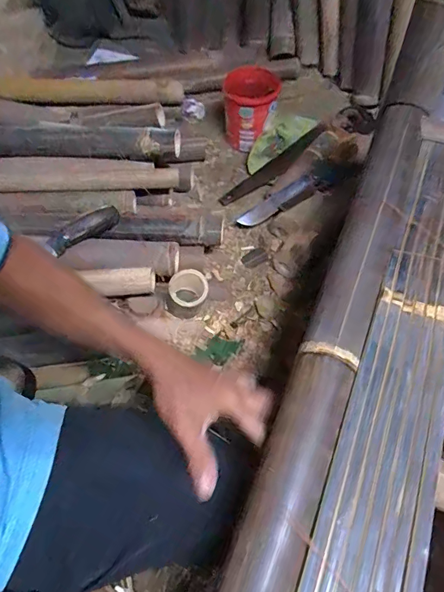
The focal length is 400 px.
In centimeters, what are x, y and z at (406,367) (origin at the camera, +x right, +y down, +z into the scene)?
(19.9, 7.7, 43.3)

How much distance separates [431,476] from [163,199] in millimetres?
770

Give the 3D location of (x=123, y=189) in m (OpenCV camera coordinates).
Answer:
(-0.214, -0.231, 0.872)

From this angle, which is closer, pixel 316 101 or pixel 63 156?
pixel 63 156

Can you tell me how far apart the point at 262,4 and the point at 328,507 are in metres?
1.336

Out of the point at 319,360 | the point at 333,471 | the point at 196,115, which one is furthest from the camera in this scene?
the point at 196,115

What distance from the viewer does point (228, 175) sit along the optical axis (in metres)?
1.031

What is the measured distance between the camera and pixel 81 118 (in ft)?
3.320

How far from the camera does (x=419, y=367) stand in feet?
1.405

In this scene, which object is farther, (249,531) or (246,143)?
(246,143)

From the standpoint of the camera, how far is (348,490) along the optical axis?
0.367 m

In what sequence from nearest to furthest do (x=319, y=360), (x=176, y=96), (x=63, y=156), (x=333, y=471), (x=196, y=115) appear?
(x=333, y=471)
(x=319, y=360)
(x=63, y=156)
(x=176, y=96)
(x=196, y=115)

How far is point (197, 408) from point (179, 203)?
673 mm

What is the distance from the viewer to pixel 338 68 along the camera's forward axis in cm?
117.0

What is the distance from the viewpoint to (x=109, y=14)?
1.246m

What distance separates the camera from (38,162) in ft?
2.821

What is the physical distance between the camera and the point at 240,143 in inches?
41.16

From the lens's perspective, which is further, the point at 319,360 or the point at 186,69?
the point at 186,69

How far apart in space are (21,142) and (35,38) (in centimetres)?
54.2

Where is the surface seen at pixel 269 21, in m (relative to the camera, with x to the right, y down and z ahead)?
(0.143, -0.827, 1.210)

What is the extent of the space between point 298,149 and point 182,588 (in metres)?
0.931

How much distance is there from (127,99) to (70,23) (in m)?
0.459

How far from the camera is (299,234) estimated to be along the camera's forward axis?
89.4 centimetres
